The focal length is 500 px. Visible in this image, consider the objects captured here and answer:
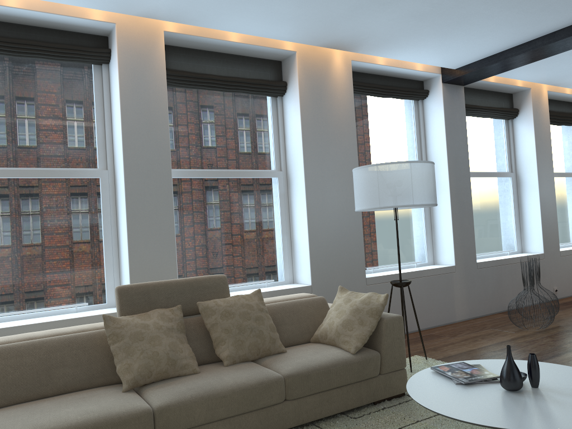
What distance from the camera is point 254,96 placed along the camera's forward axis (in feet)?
16.7

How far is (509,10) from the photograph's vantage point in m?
4.27

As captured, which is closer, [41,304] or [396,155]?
[41,304]

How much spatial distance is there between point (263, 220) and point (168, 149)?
1.27 meters

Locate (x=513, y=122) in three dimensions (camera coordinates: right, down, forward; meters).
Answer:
(3.32, -1.34, 7.23)

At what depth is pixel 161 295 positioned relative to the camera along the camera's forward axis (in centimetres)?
334

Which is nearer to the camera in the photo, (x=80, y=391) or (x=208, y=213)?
(x=80, y=391)

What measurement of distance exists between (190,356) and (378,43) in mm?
3453

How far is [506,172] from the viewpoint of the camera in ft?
23.3

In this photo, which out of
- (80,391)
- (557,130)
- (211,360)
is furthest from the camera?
(557,130)

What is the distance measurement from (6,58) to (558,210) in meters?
7.62

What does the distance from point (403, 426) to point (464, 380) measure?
674 mm

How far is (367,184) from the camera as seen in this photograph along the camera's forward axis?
13.4 ft

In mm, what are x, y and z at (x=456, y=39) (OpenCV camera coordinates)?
(1681, -1720, 4881)

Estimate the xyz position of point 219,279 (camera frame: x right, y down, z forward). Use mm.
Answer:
(-479, 467, 3586)

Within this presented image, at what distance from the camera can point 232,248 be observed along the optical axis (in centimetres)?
482

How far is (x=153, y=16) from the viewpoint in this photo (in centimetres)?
394

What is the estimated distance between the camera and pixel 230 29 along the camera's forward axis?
4.28 metres

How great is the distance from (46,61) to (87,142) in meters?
0.72

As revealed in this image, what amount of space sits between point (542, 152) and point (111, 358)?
253 inches

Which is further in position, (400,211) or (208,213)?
(400,211)

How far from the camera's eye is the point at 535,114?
699cm

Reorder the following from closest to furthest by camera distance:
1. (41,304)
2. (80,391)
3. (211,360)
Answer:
(80,391)
(211,360)
(41,304)
